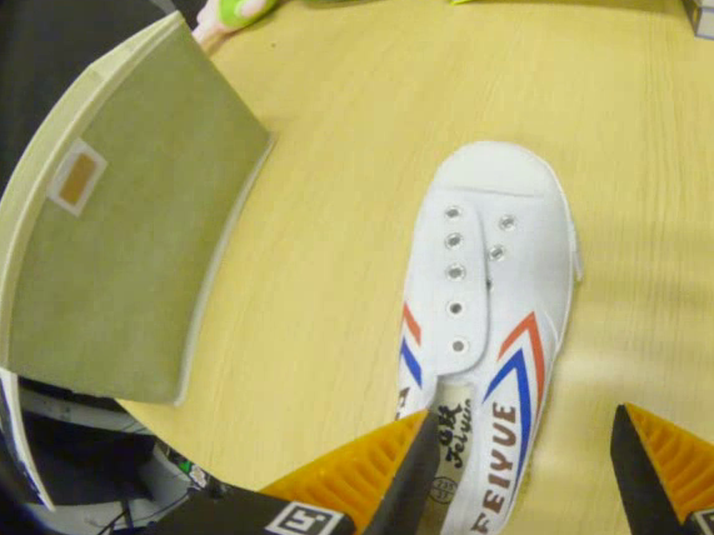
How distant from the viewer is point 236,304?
0.30m

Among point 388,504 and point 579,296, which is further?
point 579,296

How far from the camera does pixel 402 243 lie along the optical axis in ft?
0.83

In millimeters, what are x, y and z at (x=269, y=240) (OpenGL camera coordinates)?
(-70, 22, -309)

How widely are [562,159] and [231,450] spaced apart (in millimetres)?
329

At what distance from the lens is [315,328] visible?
10.18 inches

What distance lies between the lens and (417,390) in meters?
0.17

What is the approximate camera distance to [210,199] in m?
0.31

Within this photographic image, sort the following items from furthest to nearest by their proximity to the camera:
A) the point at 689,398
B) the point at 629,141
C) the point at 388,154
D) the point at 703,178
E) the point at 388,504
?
the point at 388,154, the point at 629,141, the point at 703,178, the point at 689,398, the point at 388,504

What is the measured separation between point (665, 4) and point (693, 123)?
0.24m

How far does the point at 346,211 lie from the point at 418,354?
14.6 cm

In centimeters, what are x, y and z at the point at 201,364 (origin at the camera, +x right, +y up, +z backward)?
(-13.2, -8.4, -29.6)

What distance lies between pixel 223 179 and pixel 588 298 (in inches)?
11.45

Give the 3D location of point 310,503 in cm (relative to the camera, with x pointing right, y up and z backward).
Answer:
(-2.1, -7.2, -9.3)

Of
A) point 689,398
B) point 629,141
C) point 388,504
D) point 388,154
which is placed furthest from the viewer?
point 388,154

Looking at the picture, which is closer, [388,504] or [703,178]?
[388,504]

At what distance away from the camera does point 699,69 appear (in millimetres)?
207

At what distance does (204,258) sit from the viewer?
1.039 ft

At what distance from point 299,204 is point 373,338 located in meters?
0.14

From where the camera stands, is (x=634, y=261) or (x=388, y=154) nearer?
(x=634, y=261)

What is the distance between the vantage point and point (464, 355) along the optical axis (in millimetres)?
164

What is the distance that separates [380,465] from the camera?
4.45 inches

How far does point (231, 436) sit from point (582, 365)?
242mm
